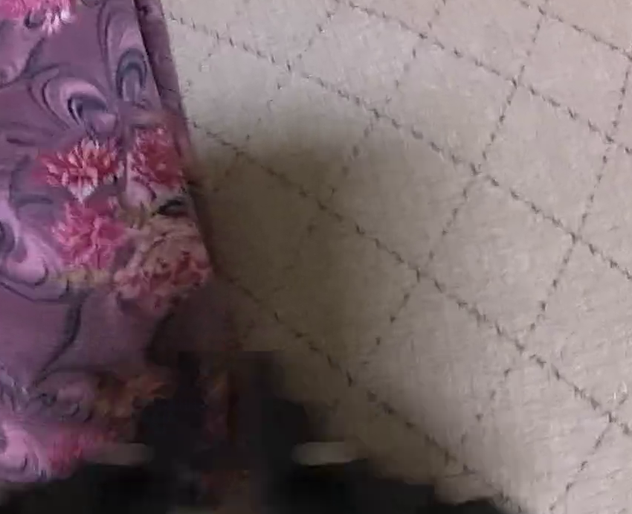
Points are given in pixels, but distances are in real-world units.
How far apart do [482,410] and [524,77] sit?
0.100 m

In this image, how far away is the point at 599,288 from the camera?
11.3 cm

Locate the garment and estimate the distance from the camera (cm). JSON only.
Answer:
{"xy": [3, 191], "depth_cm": 13.1}

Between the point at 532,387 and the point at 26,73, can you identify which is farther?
the point at 26,73

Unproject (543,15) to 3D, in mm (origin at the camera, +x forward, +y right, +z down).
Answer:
(128, 84, -80)

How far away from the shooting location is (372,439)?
4.86 inches

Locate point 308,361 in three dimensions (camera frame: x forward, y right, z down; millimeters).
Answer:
(131, -2, 30)

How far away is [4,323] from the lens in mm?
125

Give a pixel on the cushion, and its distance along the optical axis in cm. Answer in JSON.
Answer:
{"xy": [486, 79], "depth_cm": 13.1}

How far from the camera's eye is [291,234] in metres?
0.138

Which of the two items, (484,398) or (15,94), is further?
(15,94)

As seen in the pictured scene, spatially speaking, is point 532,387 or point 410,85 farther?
point 410,85

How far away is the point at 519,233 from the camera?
0.399ft

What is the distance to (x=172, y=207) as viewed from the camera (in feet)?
0.437

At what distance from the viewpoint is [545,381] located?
113 mm

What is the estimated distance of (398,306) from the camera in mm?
127

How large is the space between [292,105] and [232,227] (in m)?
0.045

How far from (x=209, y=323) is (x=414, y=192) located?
72 millimetres

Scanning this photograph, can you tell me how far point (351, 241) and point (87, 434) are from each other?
0.100 metres
